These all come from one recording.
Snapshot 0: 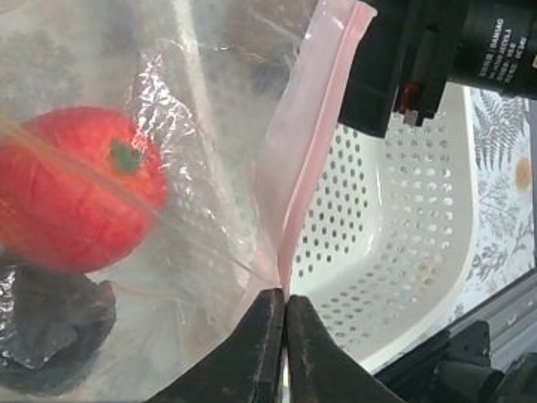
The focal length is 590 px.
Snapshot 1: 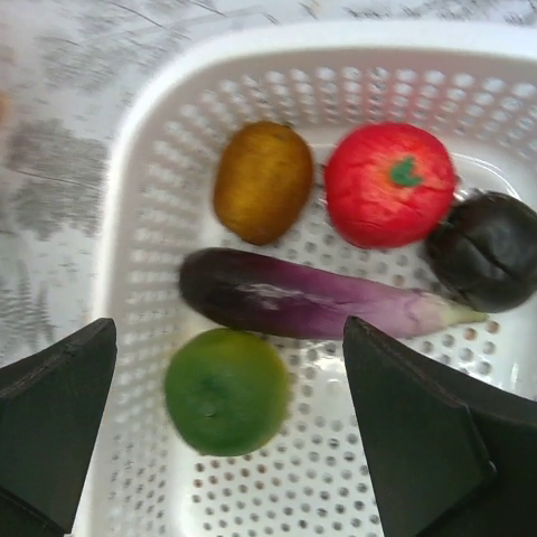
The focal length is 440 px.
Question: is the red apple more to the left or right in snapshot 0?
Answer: Left.

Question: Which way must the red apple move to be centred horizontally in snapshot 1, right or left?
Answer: Left.

